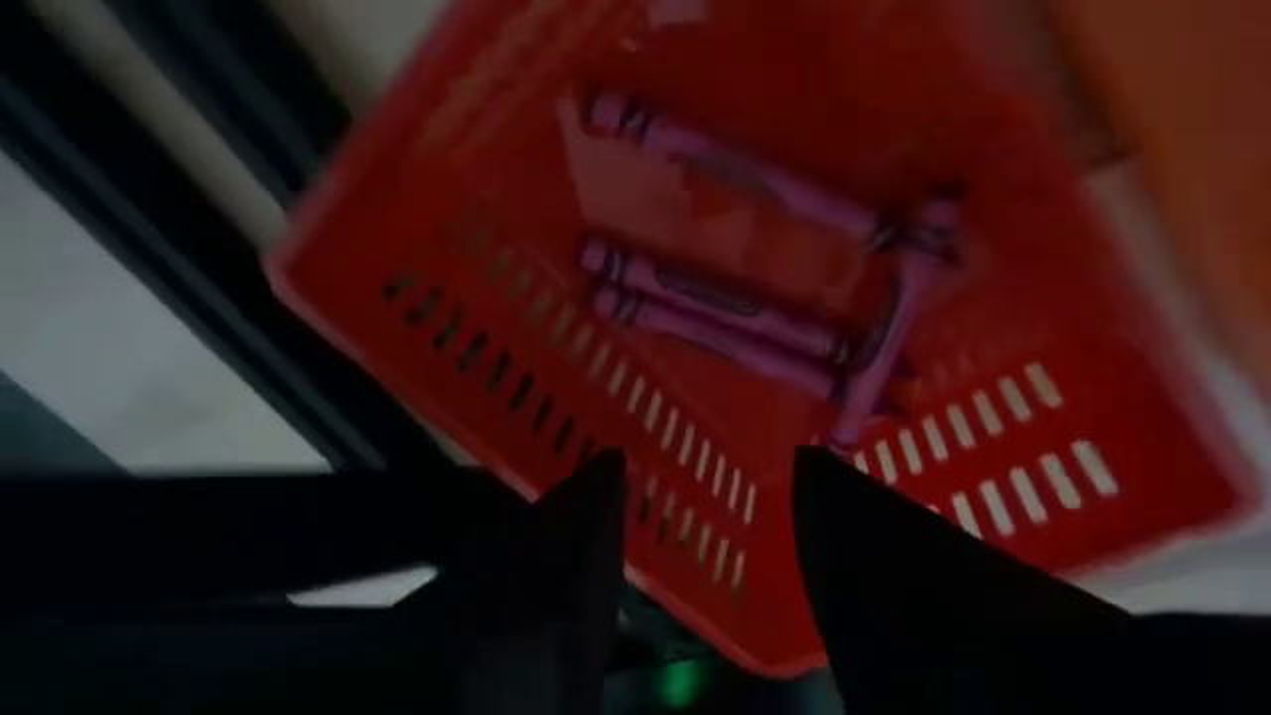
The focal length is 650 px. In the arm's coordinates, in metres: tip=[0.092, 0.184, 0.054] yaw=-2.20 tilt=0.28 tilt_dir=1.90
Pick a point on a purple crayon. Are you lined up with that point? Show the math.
Purple crayon: at (620, 267)
Going straight down, the gripper lands at: (725, 290)
Error right in the image ≈ -0.027 m
Error up in the image ≈ 0.005 m
Image right, in the arm's axes = (cos(yaw), sin(yaw)) = (cos(-2.20), sin(-2.20)) = (-0.589, -0.808)
Image up, in the arm's axes = (-sin(yaw), cos(yaw)) = (0.808, -0.589)
Move = error right * image right + error up * image up = -0.027 * (-0.589, -0.808) + 0.005 * (0.808, -0.589) = (0.020, 0.019) m
Target = tip + move = (0.092, 0.184) + (0.020, 0.019) = (0.112, 0.203) m
Distance to move = sqrt(0.020^2 + 0.019^2) = 0.028 m
Lined up (within 0.02 m)? 0.028 >= 0.02, so no
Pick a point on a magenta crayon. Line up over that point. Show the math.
Magenta crayon: at (620, 116)
Going straight down, the gripper lands at: (725, 290)
Error right in the image ≈ -0.026 m
Error up in the image ≈ 0.041 m
Image right, in the arm's axes = (cos(yaw), sin(yaw)) = (cos(-2.20), sin(-2.20)) = (-0.589, -0.808)
Image up, in the arm's axes = (-sin(yaw), cos(yaw)) = (0.808, -0.589)
Move = error right * image right + error up * image up = -0.026 * (-0.589, -0.808) + 0.041 * (0.808, -0.589) = (0.048, -0.003) m
Target = tip + move = (0.092, 0.184) + (0.048, -0.003) = (0.140, 0.181) m
Distance to move = sqrt(0.048^2 + (-0.003)^2) = 0.048 m
Lined up before moving (within 0.02 m)? 0.048 >= 0.02, so no
